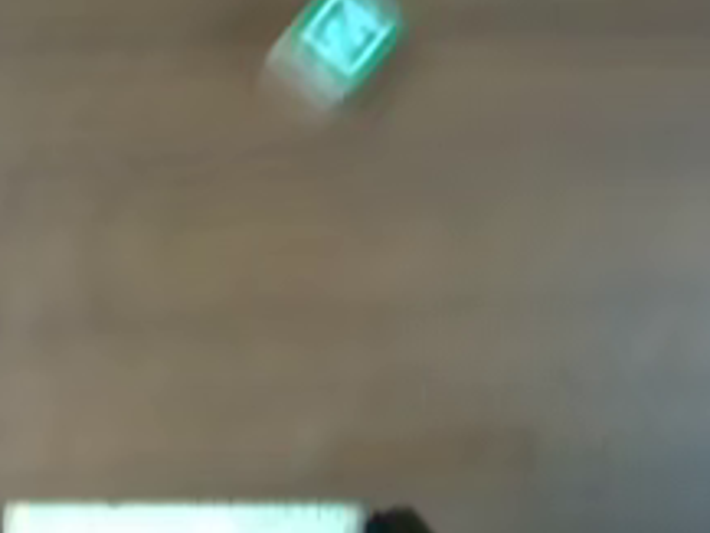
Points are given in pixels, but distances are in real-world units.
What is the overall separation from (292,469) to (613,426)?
0.395 ft

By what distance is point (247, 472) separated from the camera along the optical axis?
36.7 centimetres

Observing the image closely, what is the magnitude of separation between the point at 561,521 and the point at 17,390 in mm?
197

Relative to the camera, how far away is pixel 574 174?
0.414m

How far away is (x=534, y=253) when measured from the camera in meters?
0.406

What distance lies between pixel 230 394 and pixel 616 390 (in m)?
0.143

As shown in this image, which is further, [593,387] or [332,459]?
[593,387]

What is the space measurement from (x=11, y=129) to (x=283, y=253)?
0.105 metres

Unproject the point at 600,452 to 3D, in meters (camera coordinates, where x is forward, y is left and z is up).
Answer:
(0.406, -0.086, -0.067)

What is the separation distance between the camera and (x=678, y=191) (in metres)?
0.426

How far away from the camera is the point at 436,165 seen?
0.398 m

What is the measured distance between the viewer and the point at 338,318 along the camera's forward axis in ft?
1.251

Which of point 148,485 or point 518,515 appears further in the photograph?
point 518,515

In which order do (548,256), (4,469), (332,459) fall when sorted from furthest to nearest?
(548,256) > (332,459) > (4,469)

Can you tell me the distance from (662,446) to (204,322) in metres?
0.175

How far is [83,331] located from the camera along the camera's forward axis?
0.354 metres

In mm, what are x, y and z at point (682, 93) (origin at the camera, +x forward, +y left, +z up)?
(431, -124, 68)

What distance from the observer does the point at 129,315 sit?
0.360 m

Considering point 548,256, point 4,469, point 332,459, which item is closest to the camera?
point 4,469

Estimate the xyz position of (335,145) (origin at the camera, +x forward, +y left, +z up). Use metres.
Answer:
(0.387, 0.008, 0.044)

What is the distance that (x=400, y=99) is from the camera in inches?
15.60

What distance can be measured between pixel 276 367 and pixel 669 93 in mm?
188

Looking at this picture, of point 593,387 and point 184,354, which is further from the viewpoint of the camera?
point 593,387
